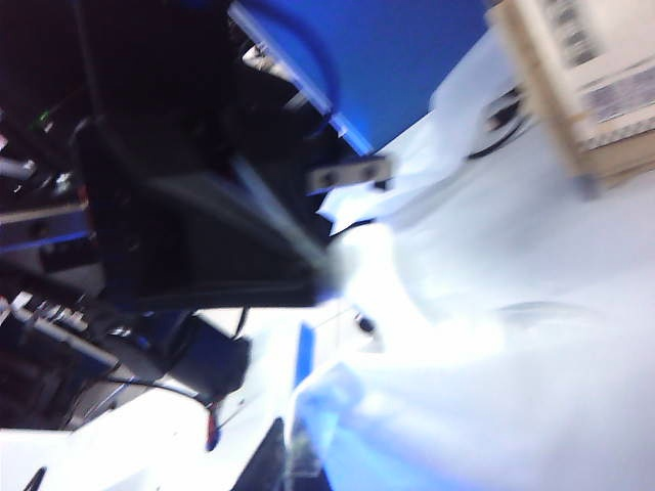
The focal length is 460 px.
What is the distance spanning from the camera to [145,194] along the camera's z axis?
0.143 m

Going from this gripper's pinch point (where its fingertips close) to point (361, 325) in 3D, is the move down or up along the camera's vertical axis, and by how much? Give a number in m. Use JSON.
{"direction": "down", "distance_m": 0.031}

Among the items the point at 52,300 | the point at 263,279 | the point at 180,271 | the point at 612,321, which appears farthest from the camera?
the point at 52,300

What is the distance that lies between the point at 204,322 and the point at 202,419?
3.74 inches

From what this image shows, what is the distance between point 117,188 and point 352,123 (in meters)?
0.401

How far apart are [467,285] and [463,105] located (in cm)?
17.0

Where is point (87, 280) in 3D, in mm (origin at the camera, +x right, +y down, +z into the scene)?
(-191, 29, 363)

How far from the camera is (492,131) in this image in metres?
0.390

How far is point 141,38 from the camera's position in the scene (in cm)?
14.2

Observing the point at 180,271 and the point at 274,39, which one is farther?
the point at 274,39

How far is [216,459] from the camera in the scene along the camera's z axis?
38.6 centimetres

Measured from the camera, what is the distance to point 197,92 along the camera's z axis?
153mm

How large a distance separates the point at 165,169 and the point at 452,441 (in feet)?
0.639

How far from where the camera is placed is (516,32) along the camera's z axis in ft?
0.855

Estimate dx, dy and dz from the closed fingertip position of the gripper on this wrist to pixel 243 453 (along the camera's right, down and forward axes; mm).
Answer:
(-61, 126, 269)

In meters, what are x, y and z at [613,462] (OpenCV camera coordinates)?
(0.115, 0.090, 0.191)

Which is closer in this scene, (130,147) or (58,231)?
(130,147)

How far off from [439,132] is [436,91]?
0.045 metres

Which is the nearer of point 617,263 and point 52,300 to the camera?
point 617,263

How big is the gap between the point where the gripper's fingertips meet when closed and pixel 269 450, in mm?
11

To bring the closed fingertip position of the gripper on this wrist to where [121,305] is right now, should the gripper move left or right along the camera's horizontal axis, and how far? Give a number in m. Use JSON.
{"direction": "left", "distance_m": 0.060}

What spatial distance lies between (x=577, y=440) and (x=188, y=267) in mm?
183

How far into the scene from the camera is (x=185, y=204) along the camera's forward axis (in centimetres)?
12.4

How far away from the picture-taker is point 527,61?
265mm

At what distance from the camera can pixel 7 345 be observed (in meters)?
2.399

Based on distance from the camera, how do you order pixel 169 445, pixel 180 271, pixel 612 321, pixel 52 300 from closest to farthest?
pixel 180 271 → pixel 612 321 → pixel 52 300 → pixel 169 445

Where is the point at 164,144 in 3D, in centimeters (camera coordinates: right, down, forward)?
(-5.0, -3.0, 13.9)
